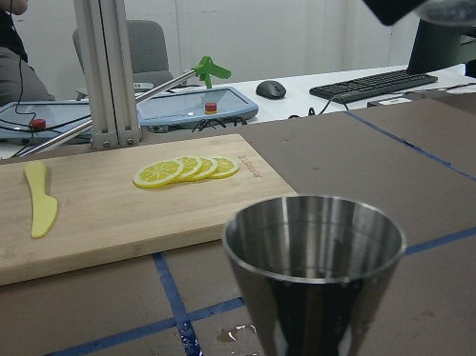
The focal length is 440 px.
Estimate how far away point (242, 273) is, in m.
0.131
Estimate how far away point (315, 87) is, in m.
1.360
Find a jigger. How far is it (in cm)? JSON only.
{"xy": [315, 257], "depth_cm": 16.5}
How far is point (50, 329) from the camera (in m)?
0.325
